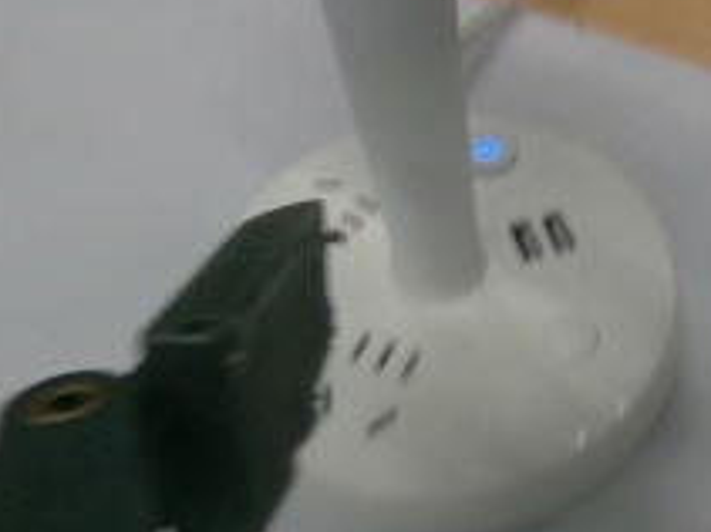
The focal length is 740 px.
The distance separating the stem at (402, 99) and the small blue light at (490, 149) is roughly 7.7cm.
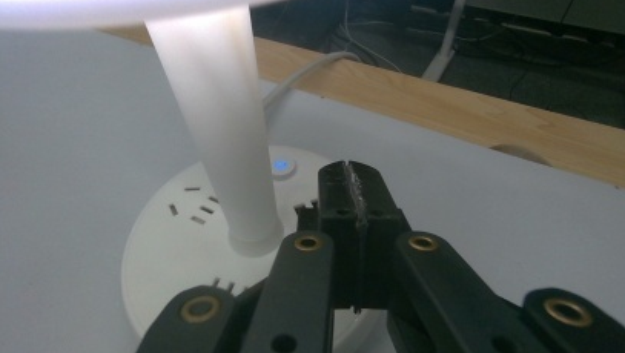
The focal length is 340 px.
The distance separating the spot at (88, 34) and the small blue-glowing button at (281, 168) is roughly 31.5cm.
